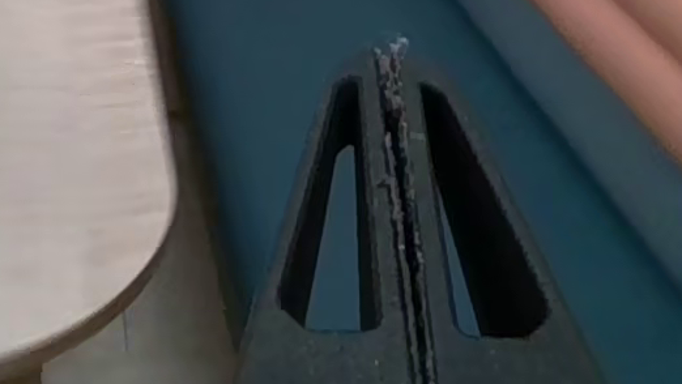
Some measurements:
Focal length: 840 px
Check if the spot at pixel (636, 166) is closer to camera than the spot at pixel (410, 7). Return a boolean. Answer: true
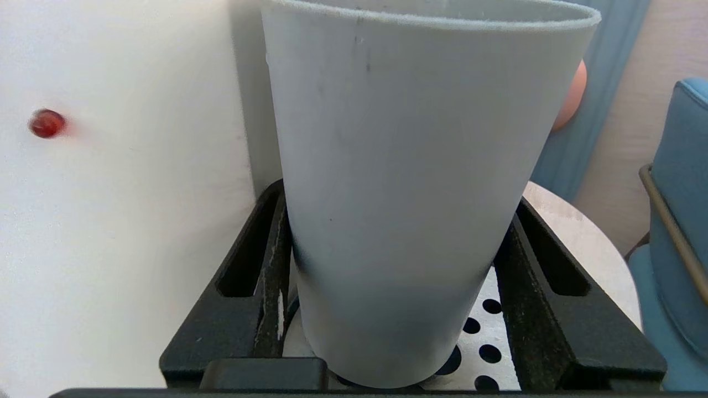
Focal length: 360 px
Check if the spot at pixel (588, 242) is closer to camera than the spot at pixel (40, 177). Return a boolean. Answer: false
